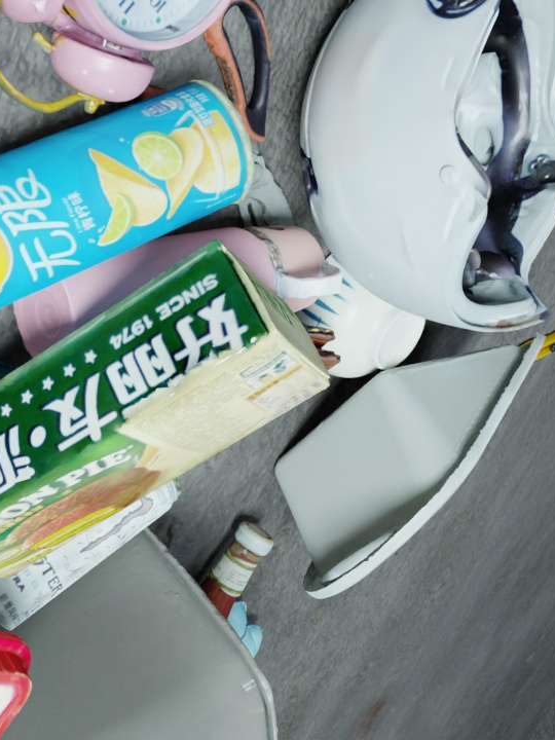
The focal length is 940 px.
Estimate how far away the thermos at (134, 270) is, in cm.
56.6
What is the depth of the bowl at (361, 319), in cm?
75.5
